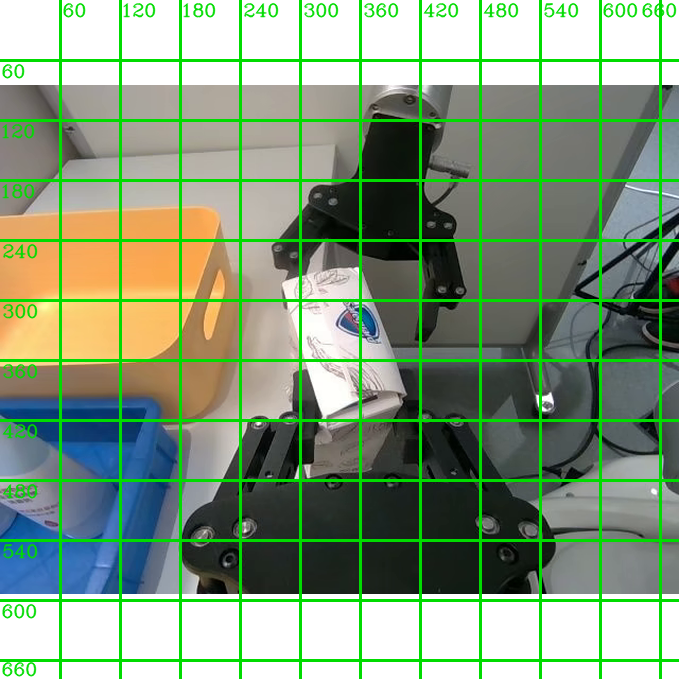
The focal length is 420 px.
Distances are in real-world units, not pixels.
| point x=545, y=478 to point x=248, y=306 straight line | 86.8 centimeters. |
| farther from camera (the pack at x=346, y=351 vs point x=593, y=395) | Point x=593, y=395. |
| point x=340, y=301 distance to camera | 17.3 centimeters. |
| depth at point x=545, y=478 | 100.0 centimeters. |
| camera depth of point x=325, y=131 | 74.2 centimeters. |
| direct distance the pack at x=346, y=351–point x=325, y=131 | 69.2 centimeters. |
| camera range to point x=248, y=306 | 50.7 centimeters. |
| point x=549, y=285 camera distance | 111.4 centimeters. |
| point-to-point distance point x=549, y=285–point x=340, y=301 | 110.4 centimeters. |
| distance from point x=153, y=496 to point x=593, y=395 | 134.8 centimeters. |
